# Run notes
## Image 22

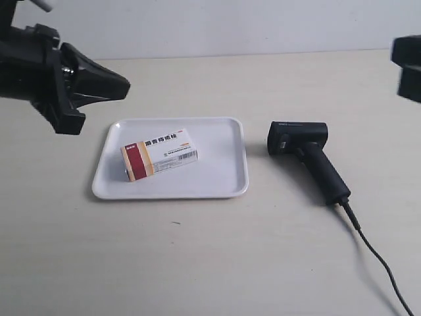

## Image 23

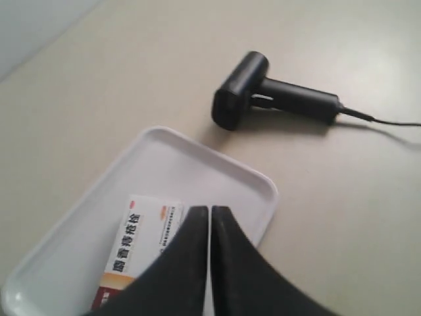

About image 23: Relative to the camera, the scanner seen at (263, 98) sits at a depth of 42.0 cm.
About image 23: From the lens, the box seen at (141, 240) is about 32.9 cm away.
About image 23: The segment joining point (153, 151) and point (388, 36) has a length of 42.3 cm.
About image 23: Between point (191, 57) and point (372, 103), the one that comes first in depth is point (372, 103).
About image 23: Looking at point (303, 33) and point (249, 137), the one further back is point (303, 33).
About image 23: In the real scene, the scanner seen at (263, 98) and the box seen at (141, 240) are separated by 22.8 cm, point to point.
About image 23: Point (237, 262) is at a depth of 7.9 cm.
